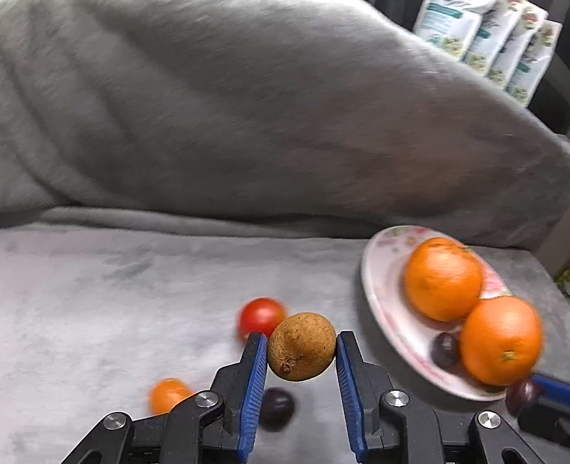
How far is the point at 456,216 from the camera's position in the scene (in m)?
0.316

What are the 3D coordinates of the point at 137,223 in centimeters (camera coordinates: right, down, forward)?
(-12.0, -0.9, 23.2)

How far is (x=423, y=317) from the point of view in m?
0.233

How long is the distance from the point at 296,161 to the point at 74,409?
0.710 ft

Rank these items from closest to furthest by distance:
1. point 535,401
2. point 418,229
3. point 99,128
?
point 535,401
point 99,128
point 418,229

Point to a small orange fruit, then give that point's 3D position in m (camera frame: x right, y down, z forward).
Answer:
(168, 394), at (-0.060, 0.079, 0.130)

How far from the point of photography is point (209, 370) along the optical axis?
0.163m

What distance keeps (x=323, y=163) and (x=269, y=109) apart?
0.195ft

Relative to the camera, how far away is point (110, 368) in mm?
144

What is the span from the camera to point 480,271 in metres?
0.209

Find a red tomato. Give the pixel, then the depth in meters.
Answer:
(261, 316), 0.173 meters

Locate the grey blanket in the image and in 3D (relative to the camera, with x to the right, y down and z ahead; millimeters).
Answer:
[56,308], at (-152, 46, 158)

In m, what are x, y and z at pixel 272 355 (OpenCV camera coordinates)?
(-0.005, 0.048, 0.114)

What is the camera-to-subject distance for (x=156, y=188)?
8.83 inches

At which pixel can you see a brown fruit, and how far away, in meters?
(302, 346), 0.108 meters

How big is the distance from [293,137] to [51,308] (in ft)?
0.661

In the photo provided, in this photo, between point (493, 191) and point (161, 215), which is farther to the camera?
point (493, 191)

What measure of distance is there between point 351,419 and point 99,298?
175mm

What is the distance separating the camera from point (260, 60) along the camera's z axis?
167 mm

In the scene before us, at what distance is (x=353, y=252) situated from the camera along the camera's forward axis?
0.908ft

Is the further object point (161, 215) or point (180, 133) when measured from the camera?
point (161, 215)
